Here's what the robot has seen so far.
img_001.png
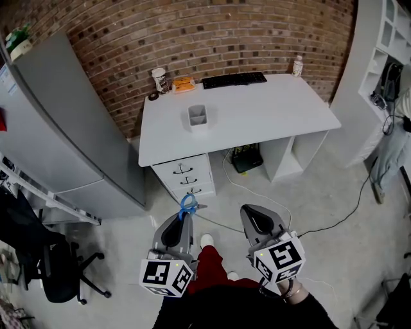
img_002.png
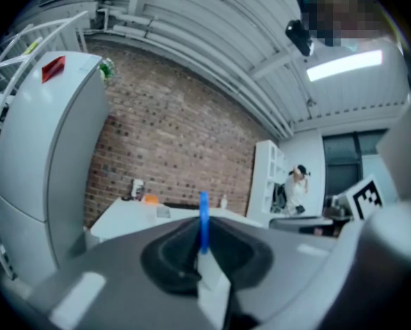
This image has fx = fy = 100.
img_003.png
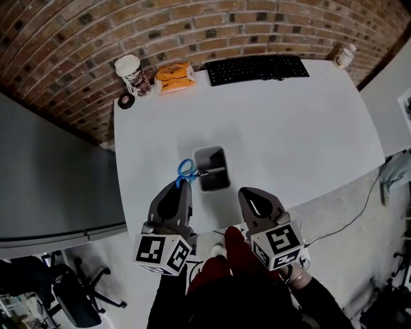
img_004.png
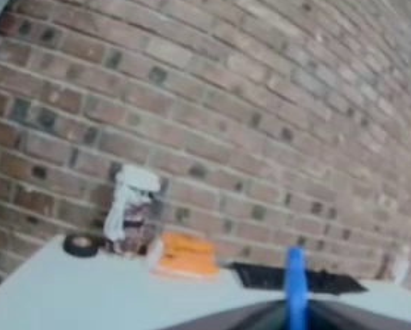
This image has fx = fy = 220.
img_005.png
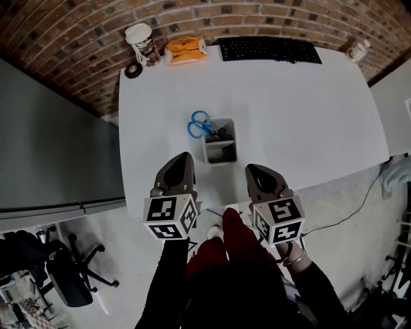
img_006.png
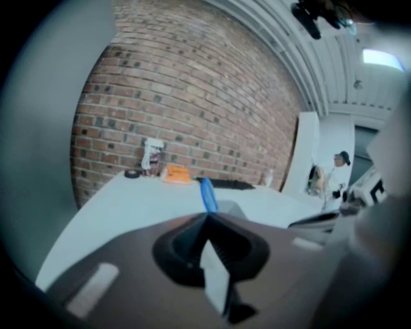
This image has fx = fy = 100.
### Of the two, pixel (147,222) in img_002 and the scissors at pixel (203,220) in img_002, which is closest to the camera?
the scissors at pixel (203,220) in img_002

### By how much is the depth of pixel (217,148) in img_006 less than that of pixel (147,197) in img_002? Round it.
20 cm

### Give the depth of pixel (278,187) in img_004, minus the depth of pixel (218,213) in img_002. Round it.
-45 cm

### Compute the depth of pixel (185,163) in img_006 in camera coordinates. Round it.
~56 cm

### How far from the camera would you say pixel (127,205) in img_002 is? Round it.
~63 cm

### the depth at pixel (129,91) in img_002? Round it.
~80 cm

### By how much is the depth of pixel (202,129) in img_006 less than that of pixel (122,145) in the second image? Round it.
24 cm

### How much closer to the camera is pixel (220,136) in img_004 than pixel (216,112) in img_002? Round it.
83 cm

